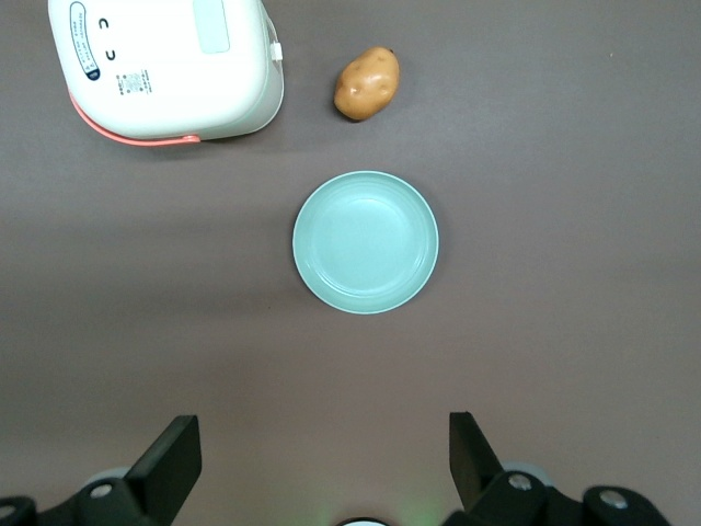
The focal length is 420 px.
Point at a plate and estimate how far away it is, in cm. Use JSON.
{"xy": [366, 230], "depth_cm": 58.9}
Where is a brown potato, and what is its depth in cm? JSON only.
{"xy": [368, 82], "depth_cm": 50.0}
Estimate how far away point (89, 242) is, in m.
0.599
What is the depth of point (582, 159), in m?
0.574
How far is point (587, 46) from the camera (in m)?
0.542
